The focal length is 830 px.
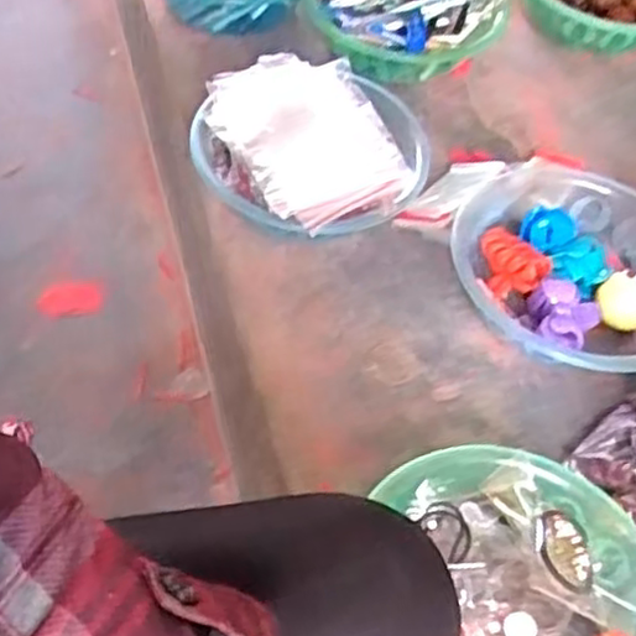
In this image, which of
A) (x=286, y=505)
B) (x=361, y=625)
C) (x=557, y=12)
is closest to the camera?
(x=361, y=625)

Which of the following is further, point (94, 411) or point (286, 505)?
point (94, 411)

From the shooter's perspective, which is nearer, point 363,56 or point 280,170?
point 280,170

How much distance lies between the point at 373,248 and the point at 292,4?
0.331m

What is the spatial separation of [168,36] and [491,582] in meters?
0.787

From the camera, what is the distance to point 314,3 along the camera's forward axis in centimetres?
102.0

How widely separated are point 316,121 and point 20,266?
44.8 centimetres

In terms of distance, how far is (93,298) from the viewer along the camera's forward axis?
101.8cm

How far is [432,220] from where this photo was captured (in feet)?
2.953

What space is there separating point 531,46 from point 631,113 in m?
0.144

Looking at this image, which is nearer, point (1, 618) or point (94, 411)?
point (1, 618)

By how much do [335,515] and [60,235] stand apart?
0.757m

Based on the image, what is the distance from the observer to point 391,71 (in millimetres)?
1015

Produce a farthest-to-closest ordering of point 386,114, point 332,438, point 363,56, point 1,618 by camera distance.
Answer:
point 363,56
point 386,114
point 332,438
point 1,618

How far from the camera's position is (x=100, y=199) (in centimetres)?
111.8

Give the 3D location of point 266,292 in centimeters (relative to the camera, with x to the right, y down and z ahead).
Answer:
(-5.4, -2.3, 82.0)

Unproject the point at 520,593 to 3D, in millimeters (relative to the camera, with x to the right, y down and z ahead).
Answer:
(144, 202, 621)

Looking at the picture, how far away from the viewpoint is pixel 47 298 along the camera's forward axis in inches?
39.65

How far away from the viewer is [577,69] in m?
1.129

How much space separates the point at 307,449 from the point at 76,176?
626mm

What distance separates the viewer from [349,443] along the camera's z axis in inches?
29.54

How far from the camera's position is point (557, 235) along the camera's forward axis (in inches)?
33.91

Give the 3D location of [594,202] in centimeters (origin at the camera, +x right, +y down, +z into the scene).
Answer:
(27.0, -11.2, 90.4)
